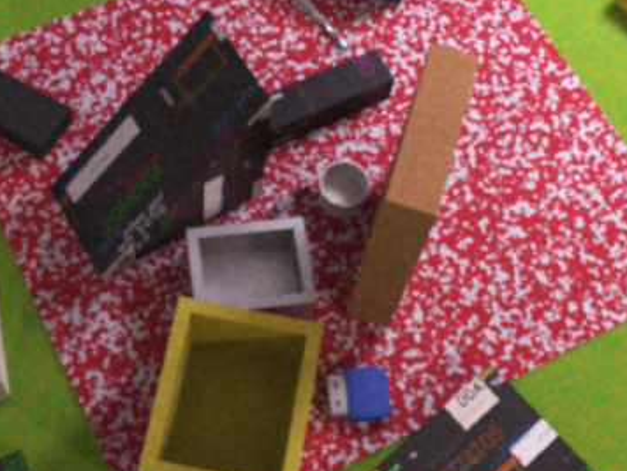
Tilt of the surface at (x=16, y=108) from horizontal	0°
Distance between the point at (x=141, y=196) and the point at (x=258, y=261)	91 millimeters
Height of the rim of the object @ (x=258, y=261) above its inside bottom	32 millimeters
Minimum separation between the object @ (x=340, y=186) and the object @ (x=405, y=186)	8 millimeters
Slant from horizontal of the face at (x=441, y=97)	0°
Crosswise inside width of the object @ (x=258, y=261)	45 millimeters
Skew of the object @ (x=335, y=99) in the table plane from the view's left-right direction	28°
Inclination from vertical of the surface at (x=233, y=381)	90°
